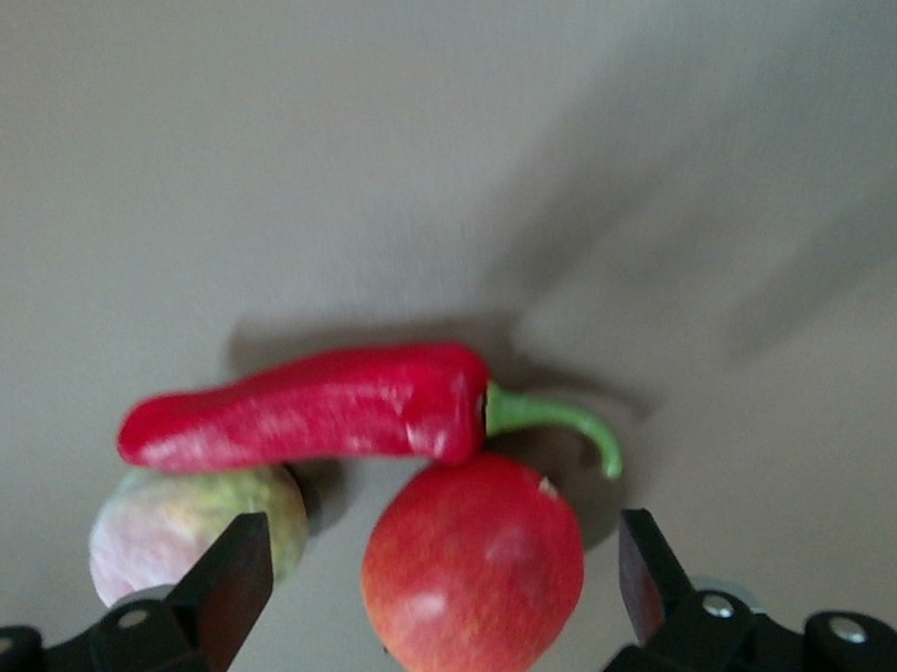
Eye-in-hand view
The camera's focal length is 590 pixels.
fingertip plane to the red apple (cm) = 0.8
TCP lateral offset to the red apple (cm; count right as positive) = +0.7
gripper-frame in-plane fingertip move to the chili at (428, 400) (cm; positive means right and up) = (-0.7, +2.6)
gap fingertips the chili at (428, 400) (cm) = 4.1
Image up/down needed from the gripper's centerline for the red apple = down
